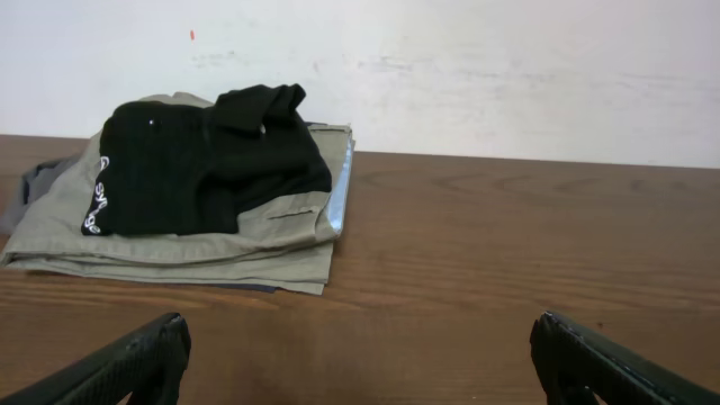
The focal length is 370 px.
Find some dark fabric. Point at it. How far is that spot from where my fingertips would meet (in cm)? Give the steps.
Where the fingertips would meet: pixel (359, 332), depth: about 9.5 cm
Dark fabric: pixel (198, 162), depth: about 33.7 cm
Ahead = object depth - fingertip depth = 33.7 - 9.5 = 24.2 cm
Right of the fingertips: about -15.1 cm
Down from the fingertips: about -7.2 cm
Distance = sqrt(ahead^2 + right^2 + down^2) = sqrt(24.2^2 + (-15.1)^2 + (-7.2)^2) = 29.4 cm
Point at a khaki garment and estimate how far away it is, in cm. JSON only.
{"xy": [259, 257], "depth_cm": 32.1}
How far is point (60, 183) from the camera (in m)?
0.35
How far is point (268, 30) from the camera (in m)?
0.51
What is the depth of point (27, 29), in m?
0.50
